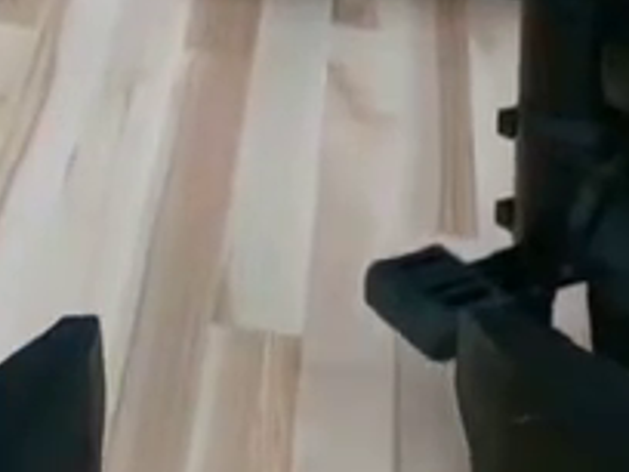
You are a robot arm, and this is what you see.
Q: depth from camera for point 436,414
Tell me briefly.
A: I'd estimate 46.4 cm.
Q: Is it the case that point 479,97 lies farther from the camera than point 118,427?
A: yes
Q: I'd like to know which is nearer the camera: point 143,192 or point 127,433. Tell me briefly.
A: Point 127,433, it seems.
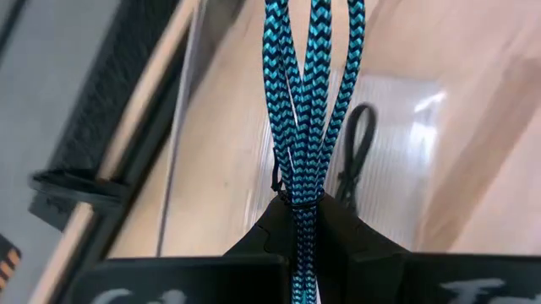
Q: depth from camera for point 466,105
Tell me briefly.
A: I'd estimate 19.0 cm.
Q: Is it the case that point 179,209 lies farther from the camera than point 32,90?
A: no
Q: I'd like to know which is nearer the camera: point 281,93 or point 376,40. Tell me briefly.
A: Point 281,93, it seems.
